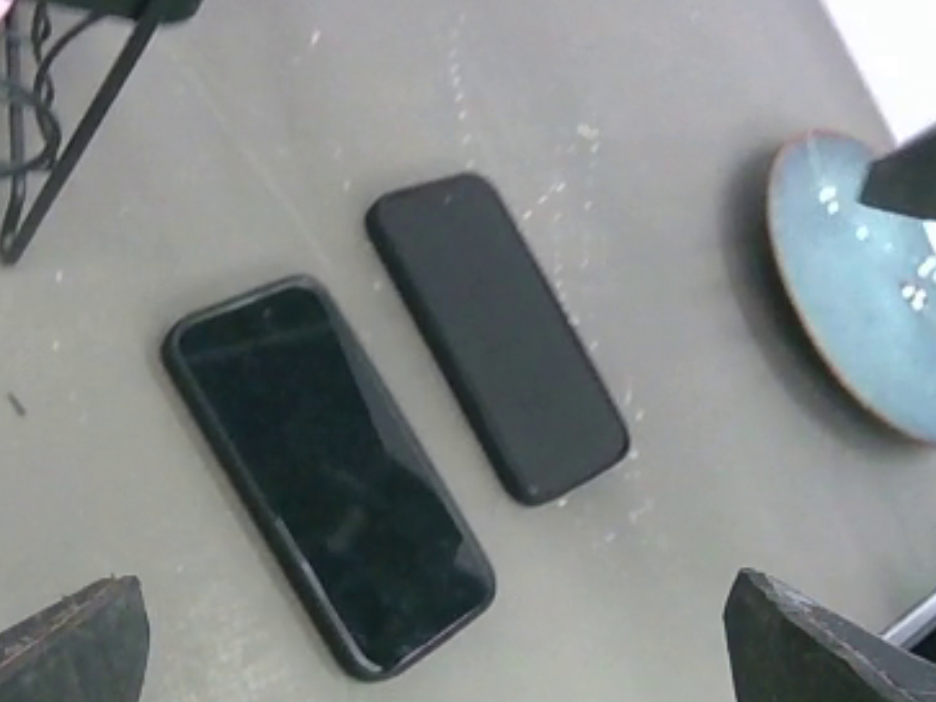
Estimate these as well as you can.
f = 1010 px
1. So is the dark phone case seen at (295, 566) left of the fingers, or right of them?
Hmm, left.
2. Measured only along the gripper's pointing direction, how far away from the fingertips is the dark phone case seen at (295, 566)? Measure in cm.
That'd be 12.5 cm.
